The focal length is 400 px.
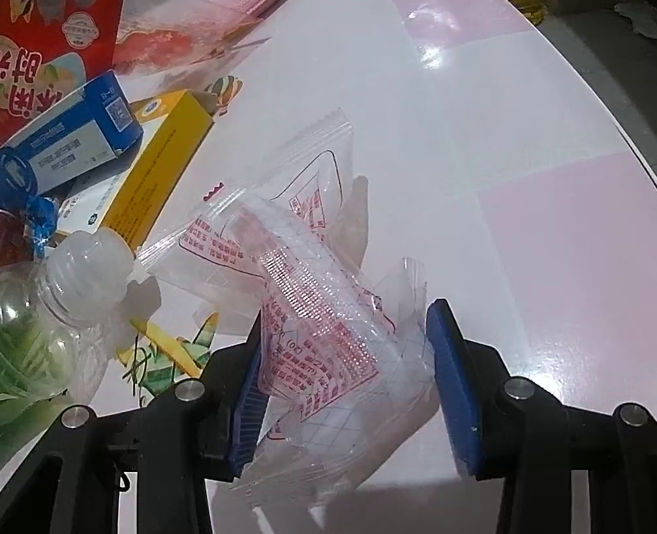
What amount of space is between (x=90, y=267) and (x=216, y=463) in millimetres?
126

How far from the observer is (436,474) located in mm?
105

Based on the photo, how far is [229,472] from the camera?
6.8 cm

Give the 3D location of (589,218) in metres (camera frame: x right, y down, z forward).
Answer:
(0.092, -0.015, 0.119)

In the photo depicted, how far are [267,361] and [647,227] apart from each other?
0.132 m

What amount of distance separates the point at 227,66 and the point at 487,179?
23.2 cm

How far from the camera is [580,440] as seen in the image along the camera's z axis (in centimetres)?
6.4

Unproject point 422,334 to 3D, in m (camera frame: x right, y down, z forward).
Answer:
(0.027, 0.020, 0.112)

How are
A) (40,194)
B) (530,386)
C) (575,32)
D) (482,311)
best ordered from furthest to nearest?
(575,32) > (40,194) > (482,311) > (530,386)

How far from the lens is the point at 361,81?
8.01 inches

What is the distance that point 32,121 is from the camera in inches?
7.30

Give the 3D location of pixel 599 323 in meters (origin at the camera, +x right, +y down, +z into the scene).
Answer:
(0.083, 0.020, 0.103)

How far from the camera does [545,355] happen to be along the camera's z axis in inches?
4.22

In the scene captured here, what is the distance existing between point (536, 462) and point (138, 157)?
0.232 metres

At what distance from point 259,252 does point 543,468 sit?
9.1 cm

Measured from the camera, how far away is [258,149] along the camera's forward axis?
21.0cm

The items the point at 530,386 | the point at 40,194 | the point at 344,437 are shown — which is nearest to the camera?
the point at 530,386

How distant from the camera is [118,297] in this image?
16.7cm

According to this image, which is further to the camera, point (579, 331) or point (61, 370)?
point (61, 370)

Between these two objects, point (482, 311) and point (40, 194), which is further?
point (40, 194)

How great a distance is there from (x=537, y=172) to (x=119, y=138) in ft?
0.702

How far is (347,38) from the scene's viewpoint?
0.232 m

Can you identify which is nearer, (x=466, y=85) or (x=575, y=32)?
(x=466, y=85)
